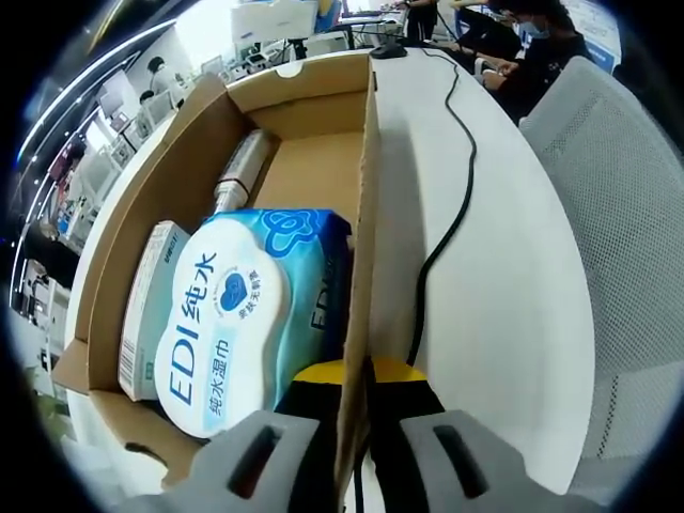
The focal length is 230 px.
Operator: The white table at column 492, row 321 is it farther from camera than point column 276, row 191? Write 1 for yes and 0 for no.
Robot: 0
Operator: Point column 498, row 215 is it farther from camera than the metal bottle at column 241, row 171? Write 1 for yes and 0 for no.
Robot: 0
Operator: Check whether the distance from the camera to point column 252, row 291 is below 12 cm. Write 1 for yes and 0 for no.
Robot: 1
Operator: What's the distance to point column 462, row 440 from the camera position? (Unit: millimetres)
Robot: It's about 43 mm away.
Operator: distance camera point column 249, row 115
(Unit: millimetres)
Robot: That's 186 mm.
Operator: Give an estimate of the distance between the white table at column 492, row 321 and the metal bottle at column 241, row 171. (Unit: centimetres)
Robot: Looks like 22.6 cm.
